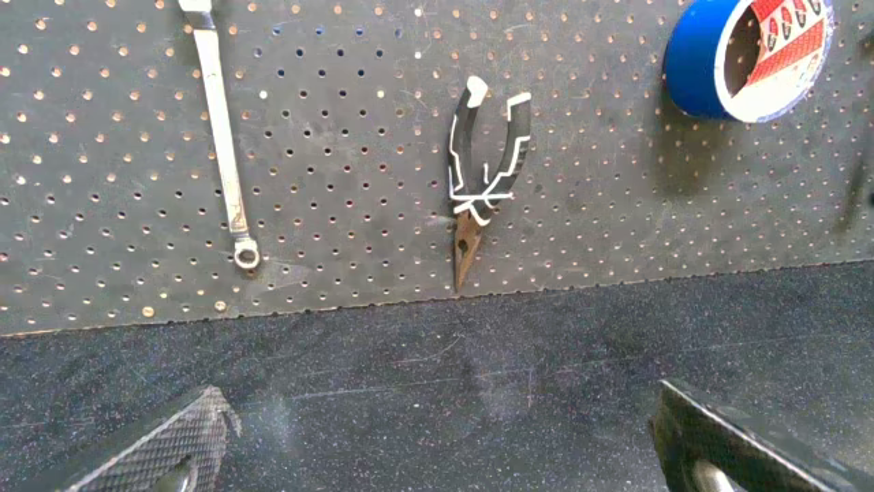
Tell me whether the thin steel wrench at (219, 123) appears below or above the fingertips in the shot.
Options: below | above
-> above
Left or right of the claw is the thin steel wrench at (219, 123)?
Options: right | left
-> left
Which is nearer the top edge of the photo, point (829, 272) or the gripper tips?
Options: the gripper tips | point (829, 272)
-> point (829, 272)
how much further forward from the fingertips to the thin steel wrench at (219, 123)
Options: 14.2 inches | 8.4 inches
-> 8.4 inches
